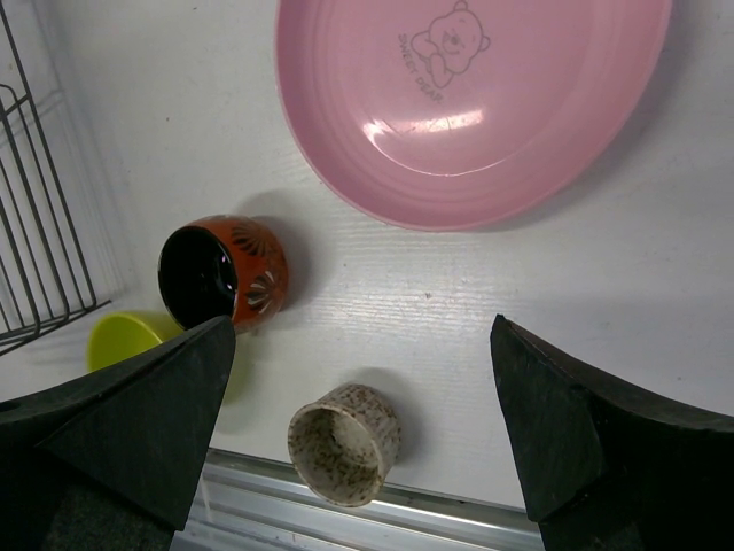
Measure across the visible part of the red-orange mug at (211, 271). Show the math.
Actual span ~ 8.7 cm
Edges: (158, 268), (286, 276)
Span in the image = sqrt((286 - 158)**2 + (276 - 268)**2) = 128 px
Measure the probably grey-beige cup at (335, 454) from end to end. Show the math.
Actual span ~ 7.7 cm
Edges: (300, 474), (397, 419)
Span in the image = sqrt((397 - 300)**2 + (474 - 419)**2) = 112 px
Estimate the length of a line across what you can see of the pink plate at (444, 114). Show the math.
Actual span ~ 18.1 cm
Edges: (287, 115), (627, 115)
Span in the image = 627 - 287 = 340 px
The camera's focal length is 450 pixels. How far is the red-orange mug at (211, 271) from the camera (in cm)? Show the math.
Depth = focal length * actual span / span in the image = 450 * 8.7 / 128 = 30.6 cm
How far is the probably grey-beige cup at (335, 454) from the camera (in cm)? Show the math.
Depth = focal length * actual span / span in the image = 450 * 7.7 / 112 = 30.9 cm
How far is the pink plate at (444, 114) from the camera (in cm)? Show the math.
Depth = focal length * actual span / span in the image = 450 * 18.1 / 340 = 24.0 cm
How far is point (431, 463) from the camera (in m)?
0.302
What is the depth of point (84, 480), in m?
0.074
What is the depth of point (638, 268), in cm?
22.6
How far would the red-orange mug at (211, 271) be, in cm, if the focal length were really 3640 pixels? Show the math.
Depth = focal length * actual span / span in the image = 3640 * 8.7 / 128 = 247.4 cm
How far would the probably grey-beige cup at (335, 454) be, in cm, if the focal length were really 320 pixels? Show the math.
Depth = focal length * actual span / span in the image = 320 * 7.7 / 112 = 22.0 cm
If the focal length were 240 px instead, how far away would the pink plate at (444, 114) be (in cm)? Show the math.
Depth = focal length * actual span / span in the image = 240 * 18.1 / 340 = 12.8 cm
